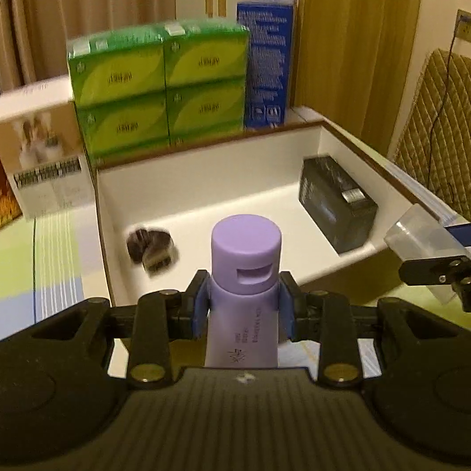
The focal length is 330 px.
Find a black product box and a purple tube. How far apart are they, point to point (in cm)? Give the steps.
Black product box: at (336, 203), depth ≈ 40.9 cm
Purple tube: at (243, 329), depth ≈ 12.7 cm
Offset across the image ≈ 12.6 cm
Depth offset = 40.9 − 12.7 = 28.2 cm
Total distance = √(offset across the image² + depth offset²) = √(12.6² + 28.2²) = 30.9 cm
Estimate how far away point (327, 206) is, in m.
0.432
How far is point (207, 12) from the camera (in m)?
0.950
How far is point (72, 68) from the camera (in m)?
0.357
